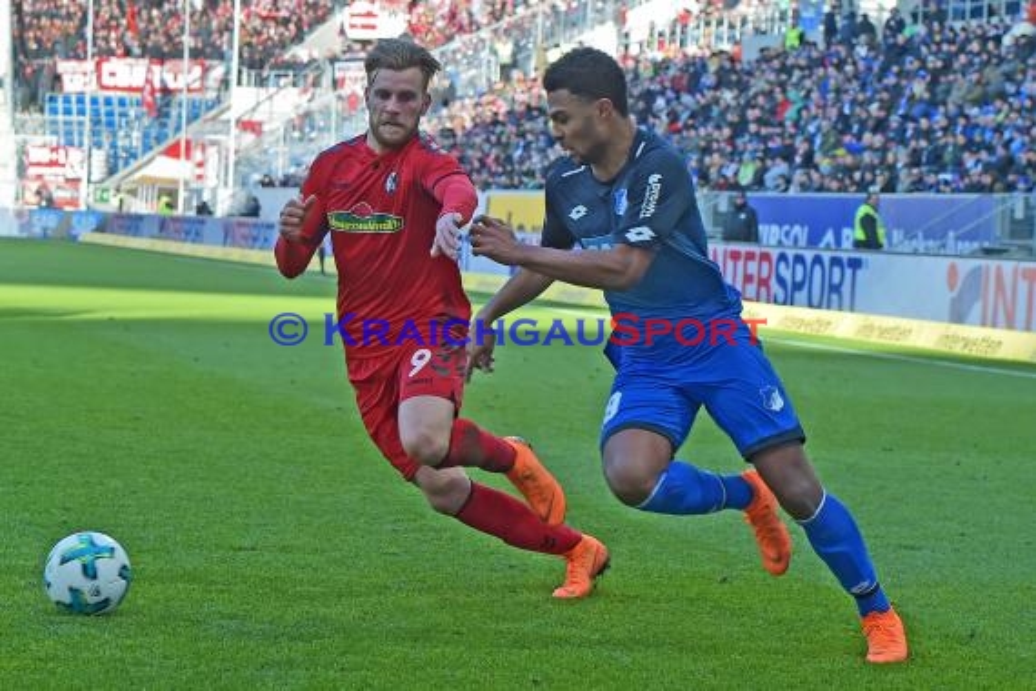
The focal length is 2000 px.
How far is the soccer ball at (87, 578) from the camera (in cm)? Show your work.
Opposite edges: (42, 573), (131, 573)
Real size ≈ 30.7 cm
Apparent size = 131 − 42 = 89 px
Distance = focal length × real size / apparent size = 2000 × 30.7 / 89 = 689.9 cm
